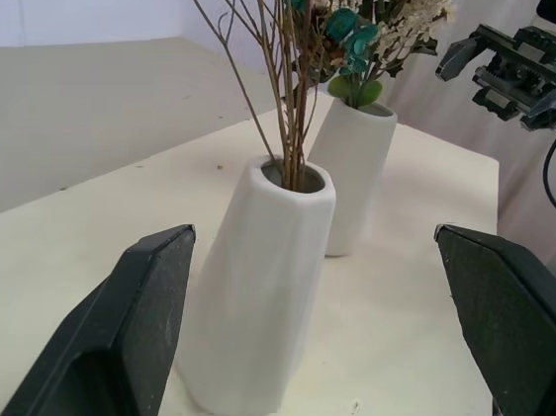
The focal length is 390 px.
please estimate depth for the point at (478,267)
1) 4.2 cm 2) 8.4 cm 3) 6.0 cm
2
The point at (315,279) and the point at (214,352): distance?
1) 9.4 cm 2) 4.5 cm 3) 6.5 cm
3
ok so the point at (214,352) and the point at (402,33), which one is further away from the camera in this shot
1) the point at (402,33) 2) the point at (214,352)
1
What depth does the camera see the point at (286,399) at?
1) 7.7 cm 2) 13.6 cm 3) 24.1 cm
3
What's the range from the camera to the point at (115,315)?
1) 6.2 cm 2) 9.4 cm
1
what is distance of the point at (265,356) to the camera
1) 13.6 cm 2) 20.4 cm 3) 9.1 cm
2
